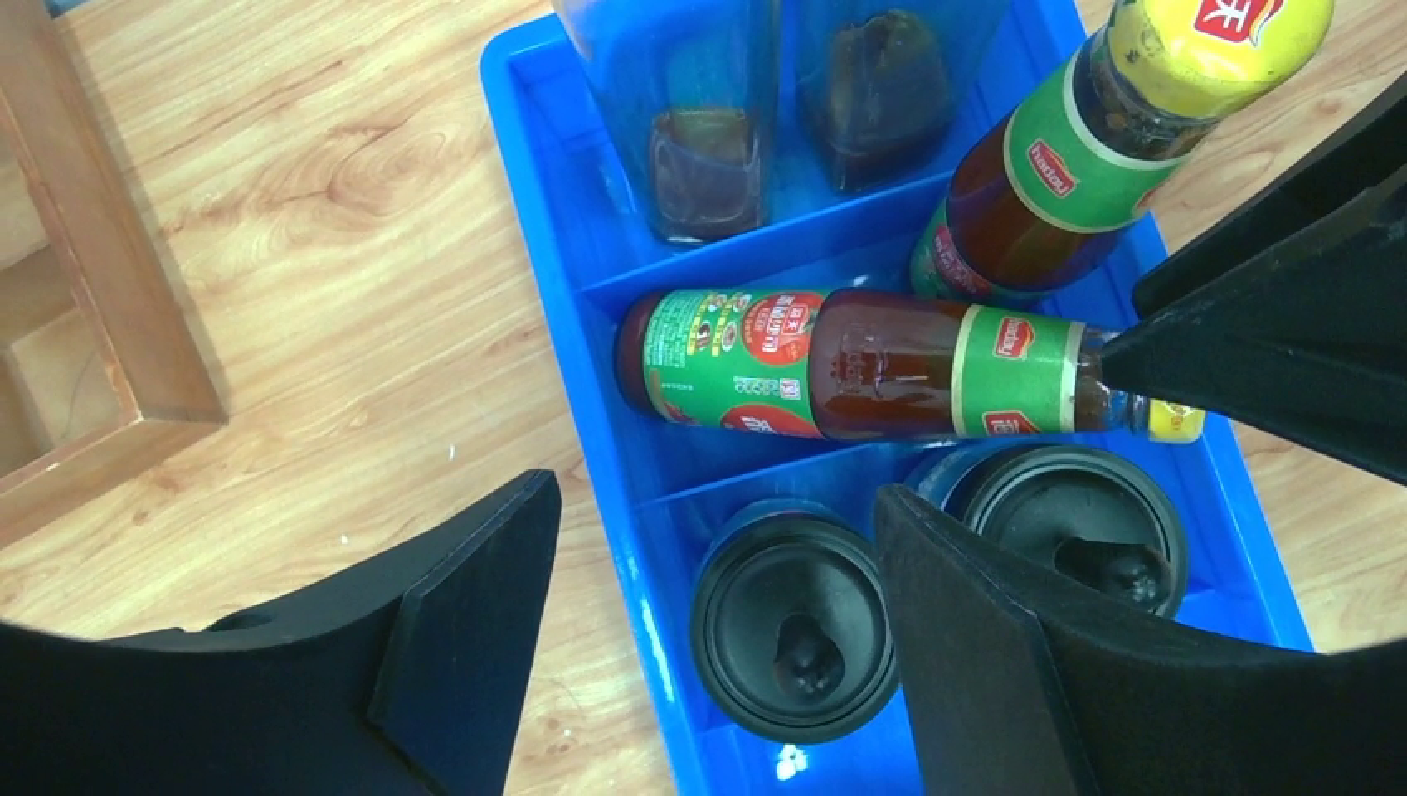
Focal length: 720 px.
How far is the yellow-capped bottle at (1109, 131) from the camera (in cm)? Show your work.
Physical span ≈ 3.6 cm
Endpoints: (1054, 74), (1161, 185)
Span in pixels = √((1161 − 1054)² + (185 − 74)²) = 154 px
Depth = focal length × physical span ÷ span in pixels = 720 × 3.6 ÷ 154 = 16.8 cm
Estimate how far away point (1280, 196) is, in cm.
15.9
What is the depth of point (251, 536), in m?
0.33
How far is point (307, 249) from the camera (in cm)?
34.1
